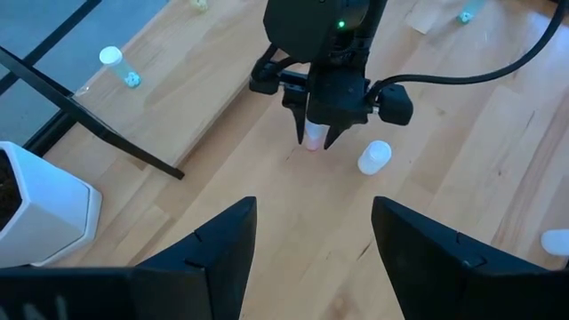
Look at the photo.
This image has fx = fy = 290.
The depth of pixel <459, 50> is 48.8cm.
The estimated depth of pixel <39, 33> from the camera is 156.3cm.
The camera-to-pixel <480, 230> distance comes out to 40.1cm.
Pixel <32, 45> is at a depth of 153.9cm.
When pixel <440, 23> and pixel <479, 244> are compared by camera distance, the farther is pixel <440, 23>.
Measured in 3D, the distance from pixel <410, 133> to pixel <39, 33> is 202.3cm.
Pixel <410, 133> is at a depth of 44.5cm.
